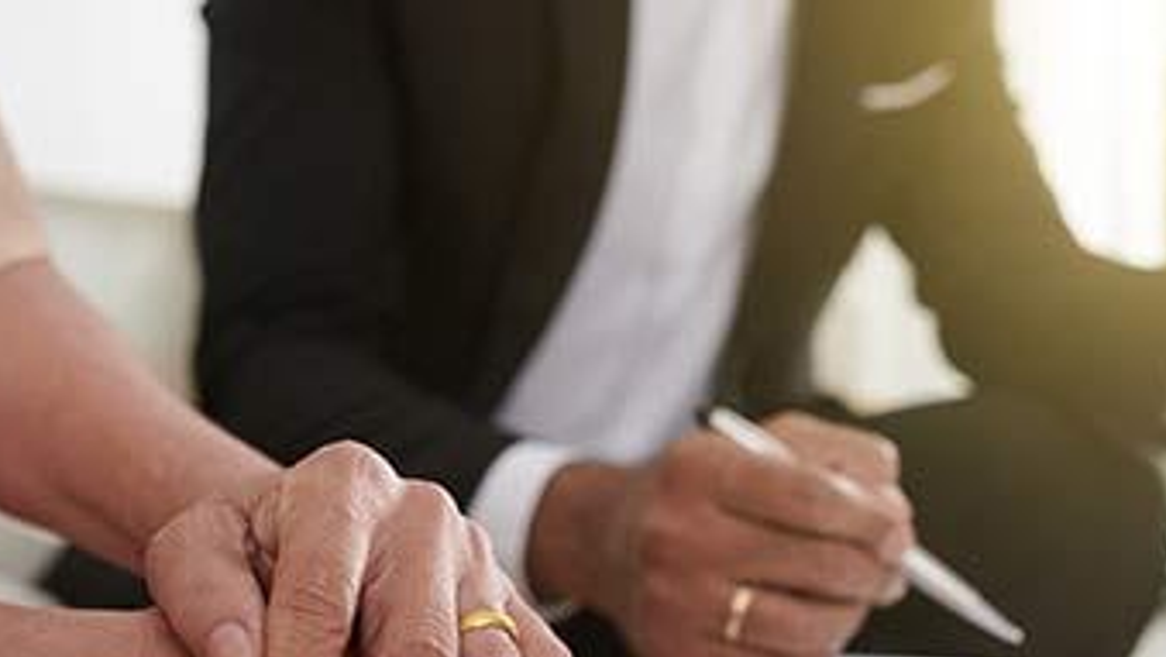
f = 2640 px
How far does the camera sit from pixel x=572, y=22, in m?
1.041 m

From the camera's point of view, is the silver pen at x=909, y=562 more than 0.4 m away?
yes

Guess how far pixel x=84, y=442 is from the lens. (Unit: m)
0.800 m

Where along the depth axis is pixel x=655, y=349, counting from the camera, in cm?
114.8 cm

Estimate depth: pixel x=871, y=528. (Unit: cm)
84.9 cm

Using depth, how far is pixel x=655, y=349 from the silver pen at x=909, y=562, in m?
0.299 m

